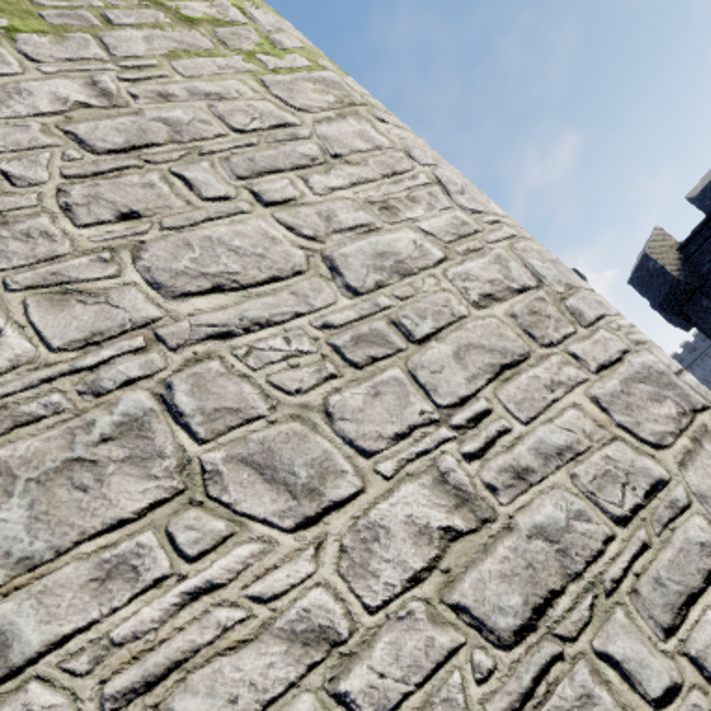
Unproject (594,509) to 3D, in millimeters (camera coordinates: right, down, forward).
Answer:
(1226, 786, 2850)

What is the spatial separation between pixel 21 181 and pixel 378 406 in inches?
91.5

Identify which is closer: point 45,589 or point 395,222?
point 45,589

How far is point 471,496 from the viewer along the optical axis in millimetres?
2772

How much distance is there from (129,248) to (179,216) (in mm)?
400

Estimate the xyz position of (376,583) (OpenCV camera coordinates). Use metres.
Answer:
(0.09, 0.95, 2.39)

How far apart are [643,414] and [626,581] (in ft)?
3.84

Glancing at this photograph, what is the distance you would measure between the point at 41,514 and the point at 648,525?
2730 mm

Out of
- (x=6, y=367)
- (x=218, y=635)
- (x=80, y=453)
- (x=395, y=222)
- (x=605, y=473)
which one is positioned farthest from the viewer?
(x=395, y=222)

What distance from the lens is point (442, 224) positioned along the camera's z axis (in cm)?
428

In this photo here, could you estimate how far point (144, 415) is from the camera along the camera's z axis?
275 cm

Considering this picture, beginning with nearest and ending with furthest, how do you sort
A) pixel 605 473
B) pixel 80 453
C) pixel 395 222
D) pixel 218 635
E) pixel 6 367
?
pixel 218 635 < pixel 80 453 < pixel 6 367 < pixel 605 473 < pixel 395 222

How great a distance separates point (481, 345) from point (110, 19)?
3917 millimetres

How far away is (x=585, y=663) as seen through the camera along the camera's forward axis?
230cm

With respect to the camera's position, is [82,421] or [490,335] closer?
[82,421]

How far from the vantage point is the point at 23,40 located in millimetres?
4629

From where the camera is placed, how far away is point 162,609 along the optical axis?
220 cm

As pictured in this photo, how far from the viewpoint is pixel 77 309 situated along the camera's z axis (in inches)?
122

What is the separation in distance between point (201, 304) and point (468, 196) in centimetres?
234

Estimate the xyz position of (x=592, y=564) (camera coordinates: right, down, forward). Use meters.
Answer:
(1.13, 1.00, 2.63)

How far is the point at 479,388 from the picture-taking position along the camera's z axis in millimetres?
3270

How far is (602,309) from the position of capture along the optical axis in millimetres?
4058

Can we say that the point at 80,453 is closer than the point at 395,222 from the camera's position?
Yes
